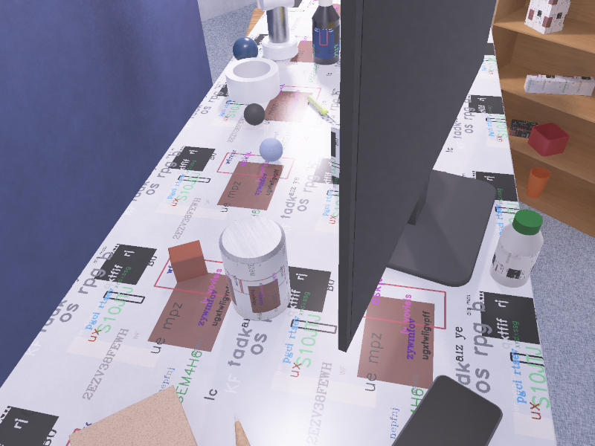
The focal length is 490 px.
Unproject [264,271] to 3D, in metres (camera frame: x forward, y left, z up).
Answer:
(0.534, 0.036, -0.053)

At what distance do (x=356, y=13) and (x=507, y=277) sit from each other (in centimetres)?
46.3

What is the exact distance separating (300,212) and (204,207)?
0.486 feet

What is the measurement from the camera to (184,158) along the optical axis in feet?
2.797

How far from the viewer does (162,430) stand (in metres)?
0.472

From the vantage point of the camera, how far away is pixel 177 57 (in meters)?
1.536

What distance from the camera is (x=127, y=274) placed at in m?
0.662

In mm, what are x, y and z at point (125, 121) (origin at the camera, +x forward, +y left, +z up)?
(1291, 450, 265)

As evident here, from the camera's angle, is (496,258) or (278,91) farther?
(278,91)

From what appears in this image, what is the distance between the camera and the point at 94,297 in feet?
2.085

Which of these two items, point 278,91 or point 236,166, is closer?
point 236,166

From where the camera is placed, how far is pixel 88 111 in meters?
1.136

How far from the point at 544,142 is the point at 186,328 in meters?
1.489

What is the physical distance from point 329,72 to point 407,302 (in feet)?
2.044

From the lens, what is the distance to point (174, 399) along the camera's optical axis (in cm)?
49.4

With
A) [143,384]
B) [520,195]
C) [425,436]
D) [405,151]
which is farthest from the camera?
[520,195]

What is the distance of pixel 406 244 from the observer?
662mm

